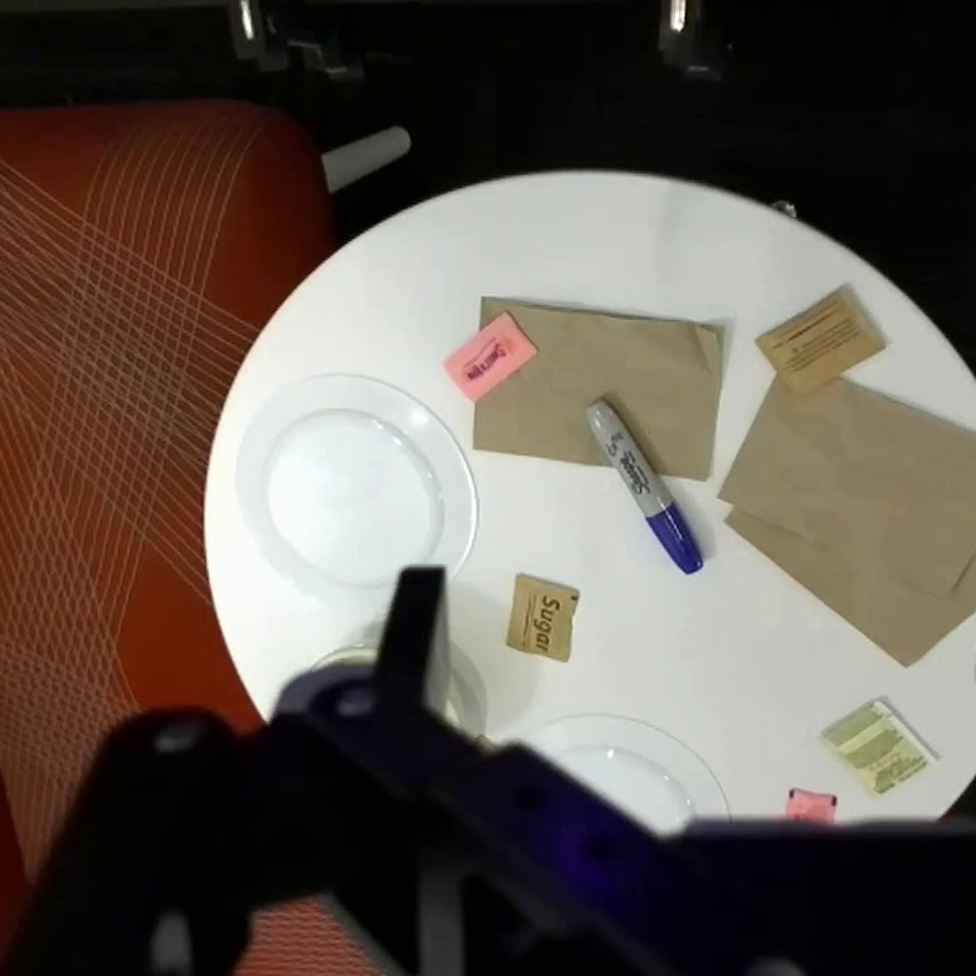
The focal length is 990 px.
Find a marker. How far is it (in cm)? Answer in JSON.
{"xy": [610, 431], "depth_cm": 66.4}
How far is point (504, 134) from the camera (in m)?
1.41
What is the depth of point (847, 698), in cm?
71.9
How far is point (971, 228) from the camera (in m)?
1.31
